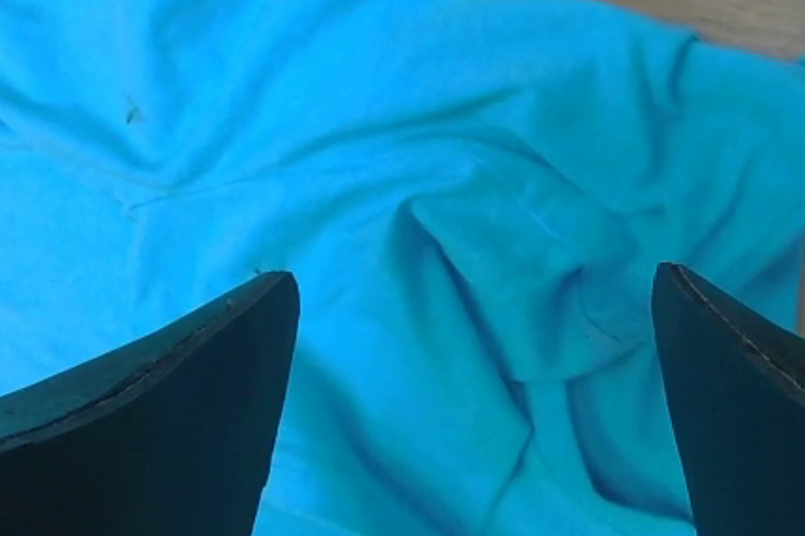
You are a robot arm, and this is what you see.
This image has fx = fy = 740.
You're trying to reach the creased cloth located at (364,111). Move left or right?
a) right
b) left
b)
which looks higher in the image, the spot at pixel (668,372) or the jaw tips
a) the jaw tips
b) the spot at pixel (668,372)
a)
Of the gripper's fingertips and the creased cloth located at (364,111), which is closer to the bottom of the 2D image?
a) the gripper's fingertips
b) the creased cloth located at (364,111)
a)
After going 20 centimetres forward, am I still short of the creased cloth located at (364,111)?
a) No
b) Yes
a)
